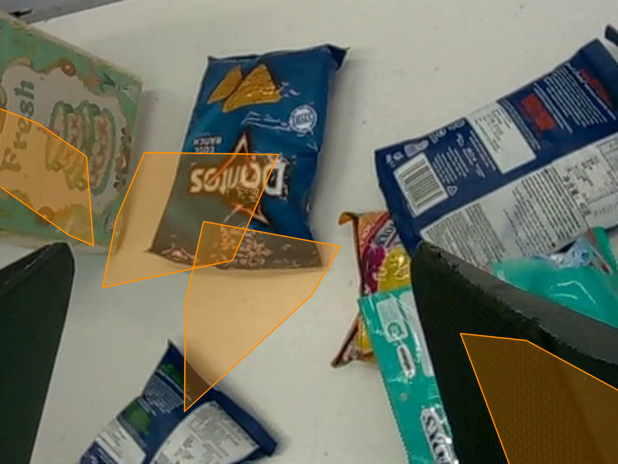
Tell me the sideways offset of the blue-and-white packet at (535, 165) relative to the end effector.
right 0.201 m
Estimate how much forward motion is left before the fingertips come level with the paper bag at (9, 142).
0.273 m
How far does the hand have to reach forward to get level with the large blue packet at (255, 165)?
0.256 m
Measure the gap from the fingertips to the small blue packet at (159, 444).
0.382 m
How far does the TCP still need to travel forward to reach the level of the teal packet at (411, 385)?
0.058 m
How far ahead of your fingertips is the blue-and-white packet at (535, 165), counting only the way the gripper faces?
0.176 m
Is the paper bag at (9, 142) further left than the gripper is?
yes
